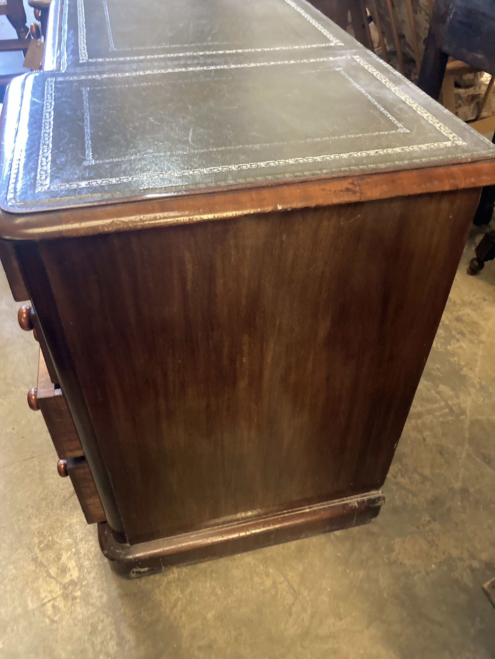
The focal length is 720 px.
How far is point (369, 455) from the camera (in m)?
1.436
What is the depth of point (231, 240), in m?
1.036
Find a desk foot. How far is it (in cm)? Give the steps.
Pixel: (236, 536)
Opposite edges: (110, 561), (383, 502)
Apparent size = sqrt((383 - 110)^2 + (561 - 502)^2) = 279 px
True size: about 58.0 cm
Distance from the camera = focal length * true size / apparent size = 720 * 58.0 / 279 = 149.7 cm
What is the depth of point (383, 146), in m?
1.082
